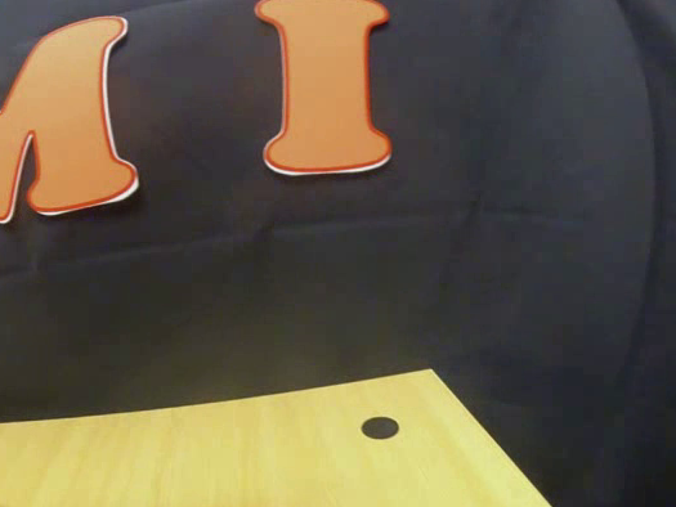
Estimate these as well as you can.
the point at x=343, y=194 depth estimate:
53.1cm.
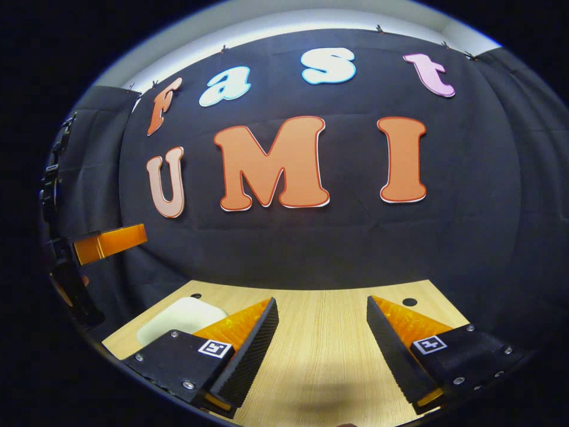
the point at x=399, y=268 depth estimate:
55.7cm.
